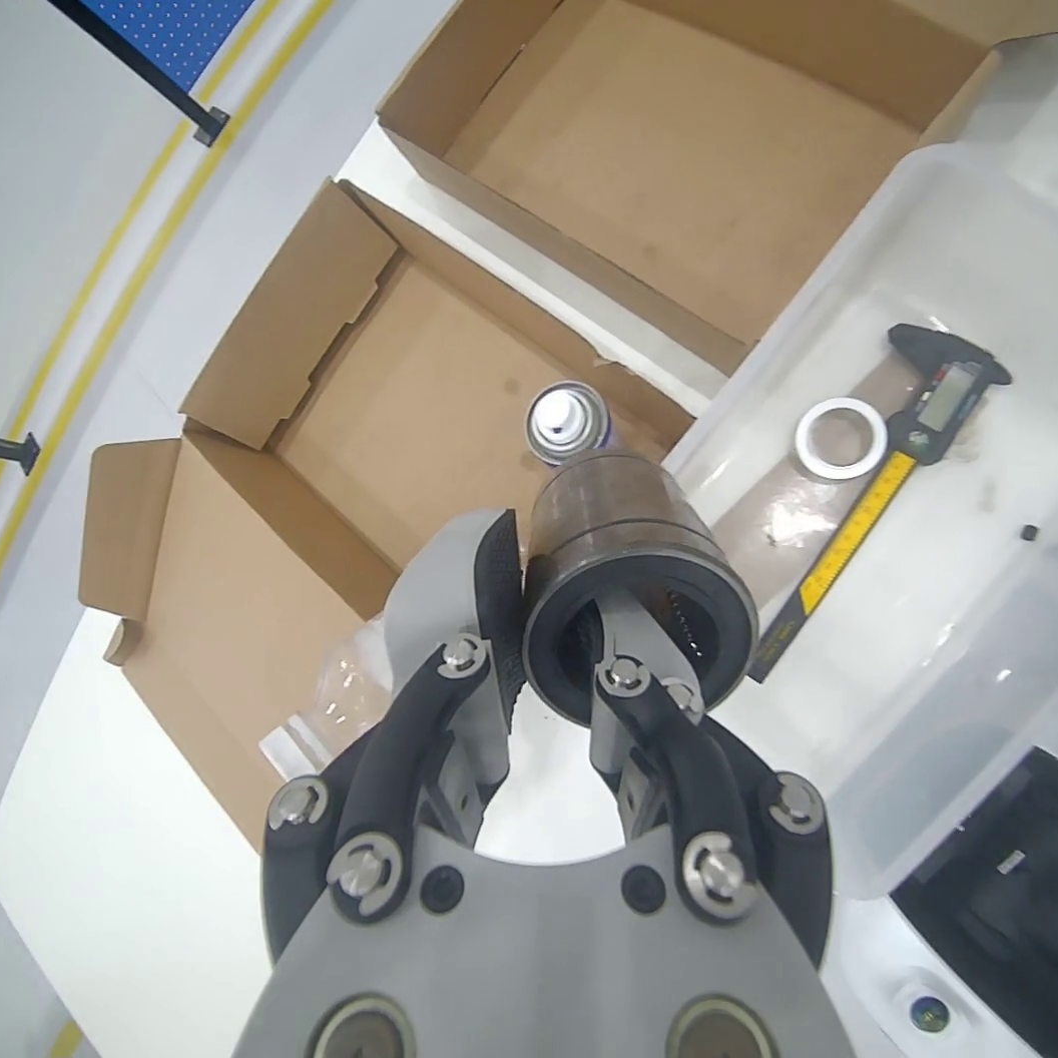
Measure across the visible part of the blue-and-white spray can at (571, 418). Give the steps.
True span ≈ 4.3 cm
Edge pixels: (526, 439), (604, 404)
Span in the image = √((604 - 526)² + (439 - 404)²) = 85 px
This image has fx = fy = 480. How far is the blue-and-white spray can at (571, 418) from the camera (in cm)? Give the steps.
Distance from the camera = focal length · true span / span in the image = 480 · 4.3 / 85 = 24.3 cm
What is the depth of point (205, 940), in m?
0.421
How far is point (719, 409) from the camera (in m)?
0.222
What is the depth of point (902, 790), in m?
0.233
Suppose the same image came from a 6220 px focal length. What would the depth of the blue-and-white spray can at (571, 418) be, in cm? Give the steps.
Distance from the camera = focal length · true span / span in the image = 6220 · 4.3 / 85 = 314.7 cm
